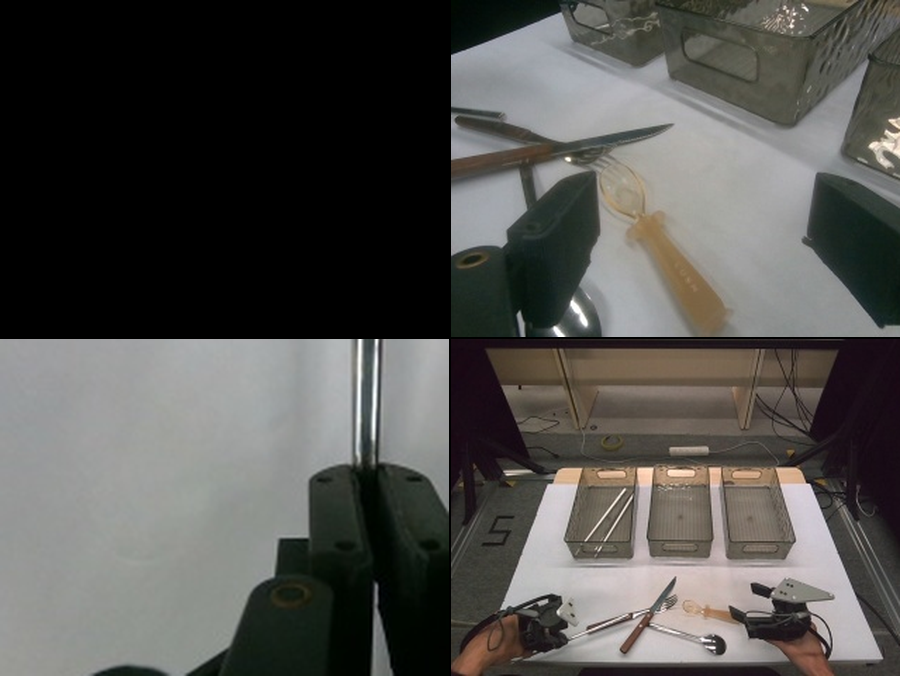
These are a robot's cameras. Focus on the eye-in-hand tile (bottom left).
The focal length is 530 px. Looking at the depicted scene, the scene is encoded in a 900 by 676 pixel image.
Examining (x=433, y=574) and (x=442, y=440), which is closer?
(x=433, y=574)

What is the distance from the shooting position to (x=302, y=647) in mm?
59

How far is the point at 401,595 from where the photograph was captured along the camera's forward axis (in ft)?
0.259

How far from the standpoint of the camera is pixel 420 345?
11.3 cm

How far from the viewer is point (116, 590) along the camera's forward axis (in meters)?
0.140

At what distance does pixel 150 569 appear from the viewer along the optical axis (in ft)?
0.448

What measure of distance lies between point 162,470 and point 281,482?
1.10 inches

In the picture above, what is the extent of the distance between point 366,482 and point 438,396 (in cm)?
3.6

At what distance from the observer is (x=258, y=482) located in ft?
0.416

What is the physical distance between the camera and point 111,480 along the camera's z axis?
13.3 cm

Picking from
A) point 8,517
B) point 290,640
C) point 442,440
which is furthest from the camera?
point 8,517

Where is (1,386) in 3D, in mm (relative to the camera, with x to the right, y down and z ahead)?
(-51, -28, 133)

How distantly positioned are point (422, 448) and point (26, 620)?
10.7cm

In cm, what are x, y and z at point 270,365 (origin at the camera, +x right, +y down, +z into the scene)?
(1.1, -3.3, 12.0)

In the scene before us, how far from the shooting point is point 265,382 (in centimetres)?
12.1

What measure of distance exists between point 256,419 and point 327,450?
0.059 ft

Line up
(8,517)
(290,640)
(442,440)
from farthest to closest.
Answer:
1. (8,517)
2. (442,440)
3. (290,640)

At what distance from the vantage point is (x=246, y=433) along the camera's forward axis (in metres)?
0.125

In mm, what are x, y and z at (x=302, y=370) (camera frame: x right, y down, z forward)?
(18, -31, 119)

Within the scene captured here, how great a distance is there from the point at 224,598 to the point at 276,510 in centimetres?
2.6

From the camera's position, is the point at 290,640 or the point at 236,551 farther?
the point at 236,551

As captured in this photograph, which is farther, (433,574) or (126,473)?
(126,473)
